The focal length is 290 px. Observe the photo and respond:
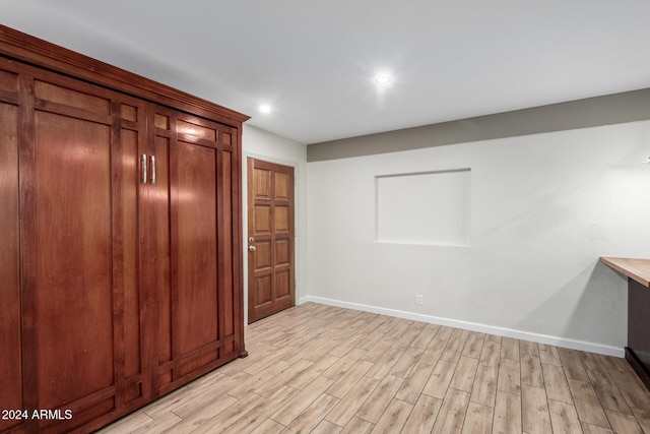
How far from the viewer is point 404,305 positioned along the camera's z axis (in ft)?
13.1

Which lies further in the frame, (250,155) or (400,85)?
(250,155)

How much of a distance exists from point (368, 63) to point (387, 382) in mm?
2552

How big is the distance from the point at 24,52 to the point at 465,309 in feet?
14.3

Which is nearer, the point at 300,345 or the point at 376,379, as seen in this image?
the point at 376,379

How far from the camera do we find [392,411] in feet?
6.82

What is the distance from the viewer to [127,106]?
2.04 m

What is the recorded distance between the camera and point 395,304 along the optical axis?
4.05m

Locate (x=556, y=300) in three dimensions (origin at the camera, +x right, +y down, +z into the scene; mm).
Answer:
(2422, 873, 3084)

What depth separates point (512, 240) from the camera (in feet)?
10.8

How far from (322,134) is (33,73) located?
121 inches

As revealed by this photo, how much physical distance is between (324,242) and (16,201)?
139 inches

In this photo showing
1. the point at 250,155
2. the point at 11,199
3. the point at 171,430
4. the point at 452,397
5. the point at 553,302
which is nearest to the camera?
the point at 11,199

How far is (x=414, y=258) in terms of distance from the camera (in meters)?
3.92

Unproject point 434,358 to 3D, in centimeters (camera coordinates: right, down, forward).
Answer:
(106, 137, 286)

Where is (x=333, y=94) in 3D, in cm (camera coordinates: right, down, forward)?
(8, -117, 280)

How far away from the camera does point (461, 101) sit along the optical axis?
9.75ft

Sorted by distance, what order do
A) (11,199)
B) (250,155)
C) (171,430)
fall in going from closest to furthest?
(11,199)
(171,430)
(250,155)

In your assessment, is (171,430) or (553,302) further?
(553,302)

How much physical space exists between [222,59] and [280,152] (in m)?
2.16

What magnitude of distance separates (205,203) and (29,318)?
1.27 metres

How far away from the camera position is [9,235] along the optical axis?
156 cm

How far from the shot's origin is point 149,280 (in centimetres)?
214
